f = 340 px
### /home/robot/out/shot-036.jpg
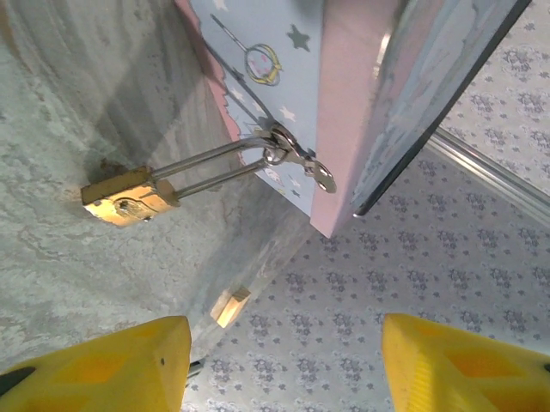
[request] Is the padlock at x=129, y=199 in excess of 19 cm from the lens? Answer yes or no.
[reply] no
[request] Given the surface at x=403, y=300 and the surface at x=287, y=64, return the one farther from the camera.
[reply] surface at x=403, y=300
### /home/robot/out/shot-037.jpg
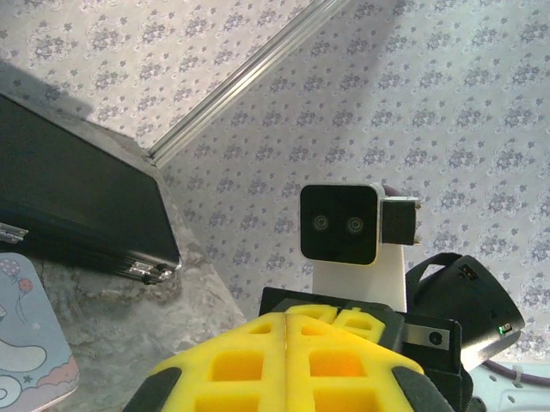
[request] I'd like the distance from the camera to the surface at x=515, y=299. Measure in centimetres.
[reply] 63.4
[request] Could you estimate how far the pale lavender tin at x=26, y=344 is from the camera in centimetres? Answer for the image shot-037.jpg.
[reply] 25.2
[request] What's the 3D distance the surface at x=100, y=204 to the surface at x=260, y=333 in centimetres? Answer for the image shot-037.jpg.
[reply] 43.4
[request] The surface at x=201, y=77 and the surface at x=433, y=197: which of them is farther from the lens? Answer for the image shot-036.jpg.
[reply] surface at x=433, y=197
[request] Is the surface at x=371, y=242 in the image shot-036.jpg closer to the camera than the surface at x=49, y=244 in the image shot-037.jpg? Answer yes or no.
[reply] no
